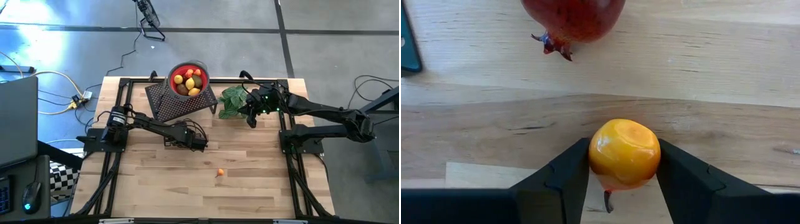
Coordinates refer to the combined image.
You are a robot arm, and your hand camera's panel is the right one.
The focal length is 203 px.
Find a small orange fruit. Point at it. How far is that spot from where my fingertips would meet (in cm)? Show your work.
Where the fingertips would meet: at (620, 148), depth ≈ 11.0 cm
Small orange fruit: at (623, 153), depth ≈ 7.8 cm
Forward = object depth − fingertip depth = 7.8 − 11.0 = -3.2 cm
Right of the fingertips ≈ -0.2 cm
Down from the fingertips ≈ -0.4 cm
Distance = √(forward² + right² + down²) = √((-3.2)² + (-0.2)² + (-0.4)²) = 3.2 cm
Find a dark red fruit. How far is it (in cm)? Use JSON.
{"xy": [572, 16], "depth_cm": 7.2}
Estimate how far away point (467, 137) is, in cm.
11.2
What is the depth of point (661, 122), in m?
0.105
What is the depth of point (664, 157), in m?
0.086
